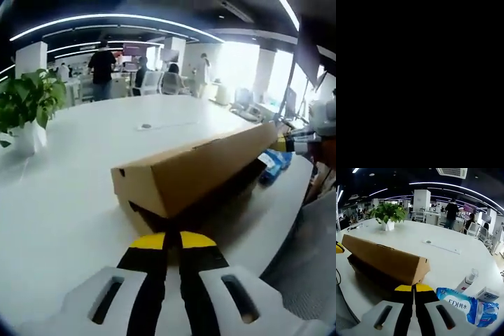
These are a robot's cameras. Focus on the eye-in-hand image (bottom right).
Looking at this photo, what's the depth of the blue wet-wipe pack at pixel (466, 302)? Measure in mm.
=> 161
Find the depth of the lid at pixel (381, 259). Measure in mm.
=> 102
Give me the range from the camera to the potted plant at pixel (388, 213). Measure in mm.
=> 558
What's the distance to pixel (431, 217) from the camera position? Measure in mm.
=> 2879
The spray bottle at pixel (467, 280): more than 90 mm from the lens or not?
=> Yes
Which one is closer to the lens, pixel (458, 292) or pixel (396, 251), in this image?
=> pixel (396, 251)
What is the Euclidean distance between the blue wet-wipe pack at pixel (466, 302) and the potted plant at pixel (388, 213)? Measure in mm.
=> 782
